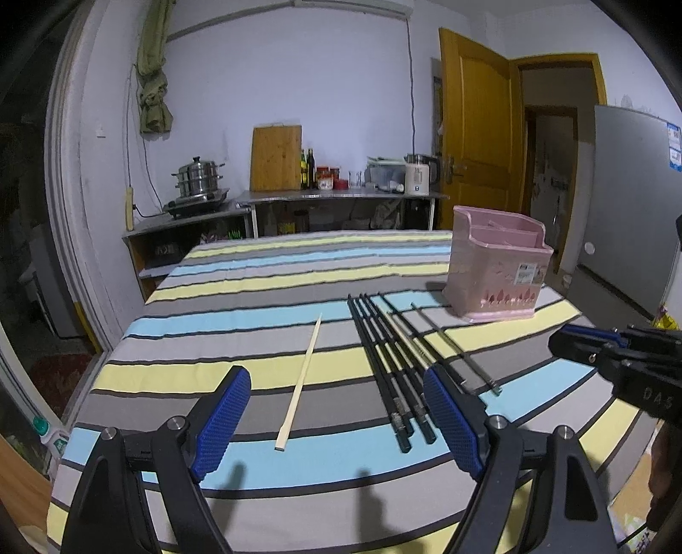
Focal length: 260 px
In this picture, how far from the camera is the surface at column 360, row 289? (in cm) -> About 42.1 centimetres from the camera.
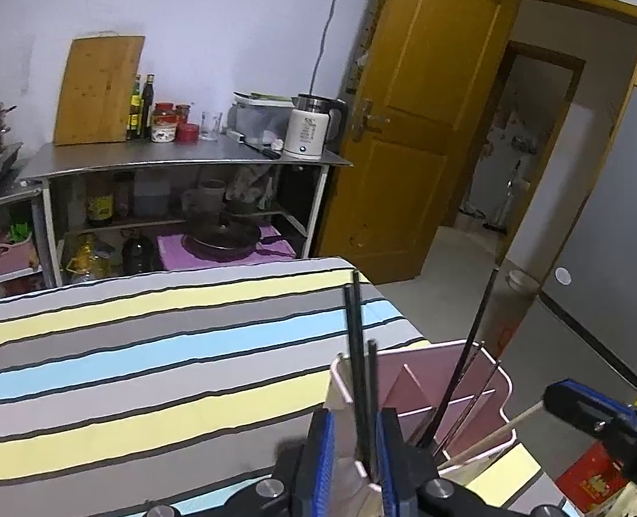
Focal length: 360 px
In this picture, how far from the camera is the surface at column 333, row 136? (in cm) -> About 139.7 centimetres from the camera.
